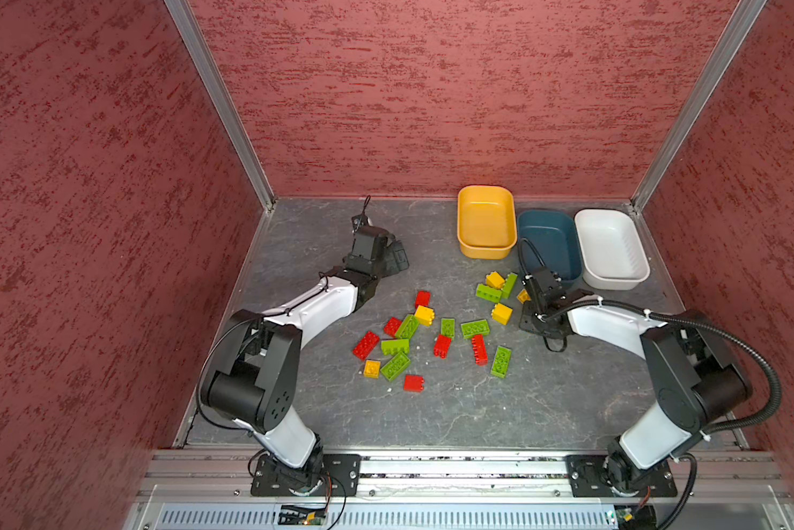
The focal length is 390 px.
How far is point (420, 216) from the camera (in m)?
1.203
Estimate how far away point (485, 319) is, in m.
0.962
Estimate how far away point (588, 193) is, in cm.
127.2
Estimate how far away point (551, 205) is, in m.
1.242
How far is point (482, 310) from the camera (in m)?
0.991
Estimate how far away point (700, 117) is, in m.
1.005
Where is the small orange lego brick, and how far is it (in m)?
(372, 369), 0.884 m
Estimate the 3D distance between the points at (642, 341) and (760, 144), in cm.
61.3
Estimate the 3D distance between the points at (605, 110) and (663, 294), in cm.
51.8
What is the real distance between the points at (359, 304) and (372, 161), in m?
0.584
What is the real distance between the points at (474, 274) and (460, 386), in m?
0.307
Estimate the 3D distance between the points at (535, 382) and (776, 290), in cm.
51.4
